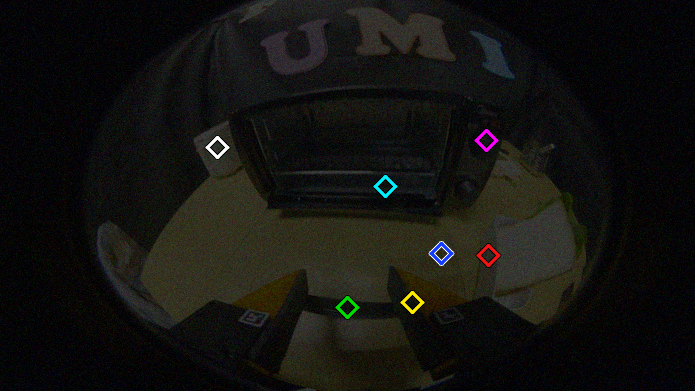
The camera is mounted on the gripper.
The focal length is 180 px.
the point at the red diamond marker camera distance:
15.8 centimetres
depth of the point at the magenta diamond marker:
12.8 centimetres
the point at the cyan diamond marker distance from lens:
24.3 centimetres
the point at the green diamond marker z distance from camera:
14.4 centimetres
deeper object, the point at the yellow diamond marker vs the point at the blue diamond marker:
the point at the blue diamond marker
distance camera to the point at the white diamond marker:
36.2 centimetres
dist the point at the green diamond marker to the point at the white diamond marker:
51.1 centimetres
